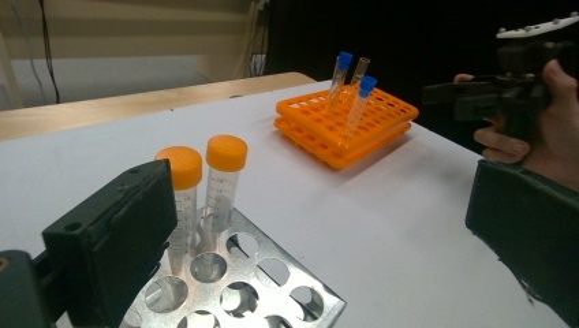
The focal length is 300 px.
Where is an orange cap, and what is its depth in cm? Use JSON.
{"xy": [183, 157], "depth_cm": 13.6}
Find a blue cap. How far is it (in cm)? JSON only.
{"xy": [369, 81], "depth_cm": 31.7}
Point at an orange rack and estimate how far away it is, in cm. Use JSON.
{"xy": [310, 123], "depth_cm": 37.9}
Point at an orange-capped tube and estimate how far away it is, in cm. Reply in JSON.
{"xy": [226, 155], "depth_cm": 14.9}
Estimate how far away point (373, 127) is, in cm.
40.8
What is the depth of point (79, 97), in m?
1.601
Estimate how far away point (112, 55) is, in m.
1.398
